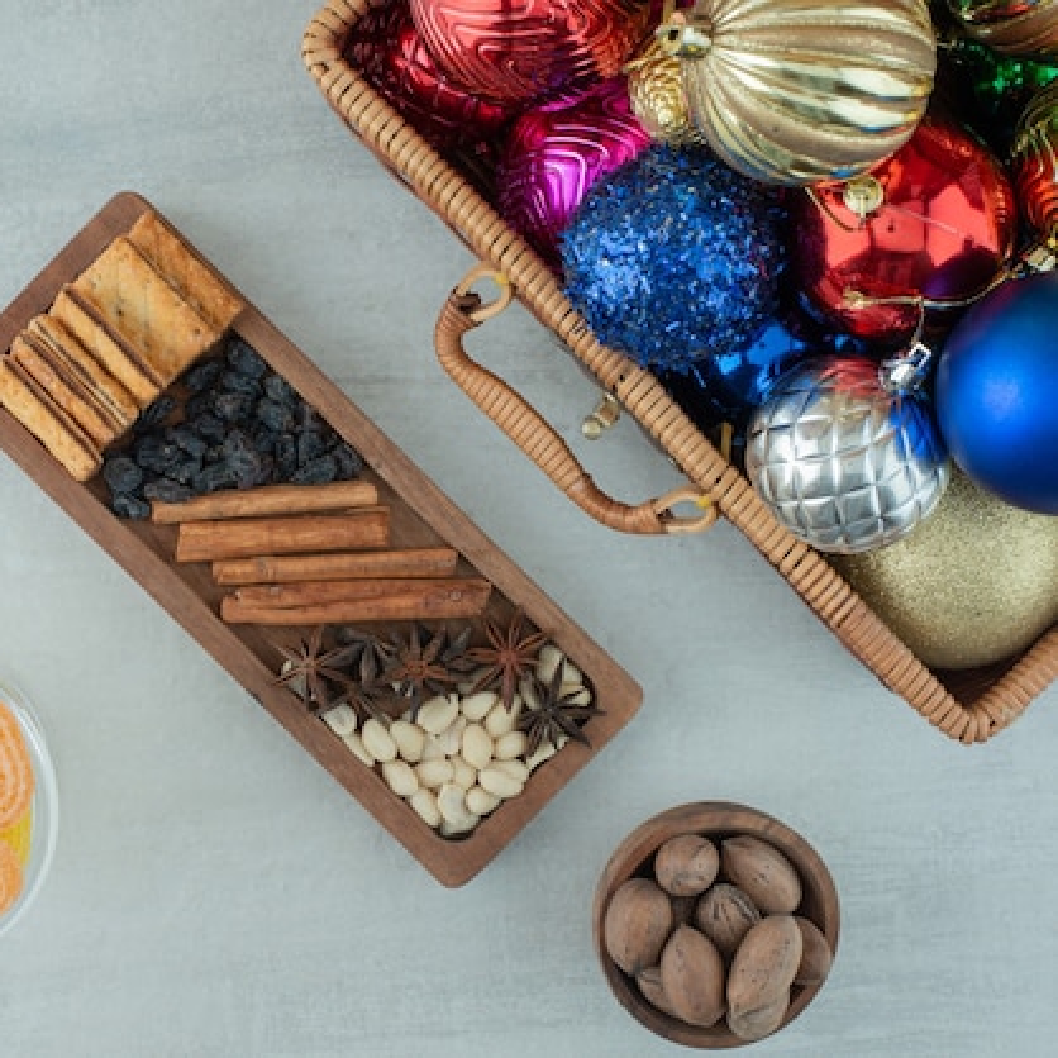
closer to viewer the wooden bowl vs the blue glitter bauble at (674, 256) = blue glitter bauble
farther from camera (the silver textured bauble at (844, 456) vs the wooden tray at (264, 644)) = wooden tray
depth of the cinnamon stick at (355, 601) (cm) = 79.3
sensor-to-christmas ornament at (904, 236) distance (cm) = 65.3
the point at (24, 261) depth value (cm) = 80.6
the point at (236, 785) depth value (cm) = 81.0
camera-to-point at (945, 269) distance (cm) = 65.8
